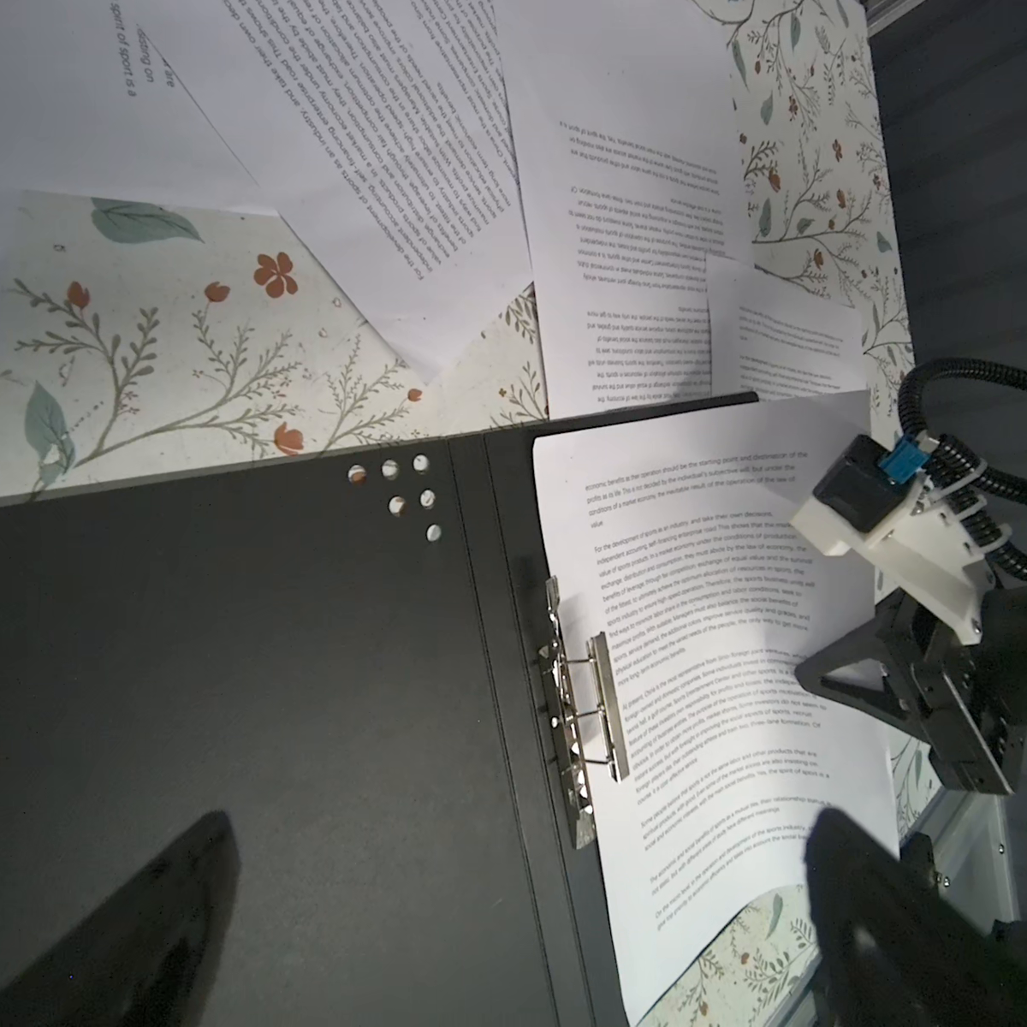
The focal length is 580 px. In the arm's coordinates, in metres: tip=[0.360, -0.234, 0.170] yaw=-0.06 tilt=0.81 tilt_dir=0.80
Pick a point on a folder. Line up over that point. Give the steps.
Folder: pixel (143, 666)
Where the gripper would land: (284, 700)
Gap right in the image ≈ -0.046 m
Gap up in the image ≈ 0.016 m
Image right, in the arm's axes = (cos(yaw), sin(yaw)) = (cos(-0.06), sin(-0.06)) = (0.998, -0.060)
Image up, in the arm's axes = (-sin(yaw), cos(yaw)) = (0.060, 0.998)
Move = gap right * image right + gap up * image up = -0.046 * (0.998, -0.060) + 0.016 * (0.060, 0.998) = (-0.045, 0.019) m
New position = tip + move = (0.360, -0.234) + (-0.045, 0.019) = (0.315, -0.215) m
Length of the move = sqrt((-0.045)^2 + 0.019^2) = 0.049 m
Lined up before moving (within 0.02 m)? 0.049 >= 0.02, so no
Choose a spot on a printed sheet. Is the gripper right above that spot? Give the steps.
Printed sheet: pixel (703, 642)
Where the gripper would land: (284, 700)
Gap right in the image ≈ 0.251 m
Gap up in the image ≈ 0.007 m
Image right, in the arm's axes = (cos(yaw), sin(yaw)) = (cos(-0.06), sin(-0.06)) = (0.998, -0.060)
Image up, in the arm's axes = (-sin(yaw), cos(yaw)) = (0.060, 0.998)
Move = gap right * image right + gap up * image up = 0.251 * (0.998, -0.060) + 0.007 * (0.060, 0.998) = (0.251, -0.008) m
New position = tip + move = (0.360, -0.234) + (0.251, -0.008) = (0.611, -0.242) m
Length of the move = sqrt(0.251^2 + (-0.008)^2) = 0.251 m
Lined up (within 0.02 m)? 0.251 >= 0.02, so no
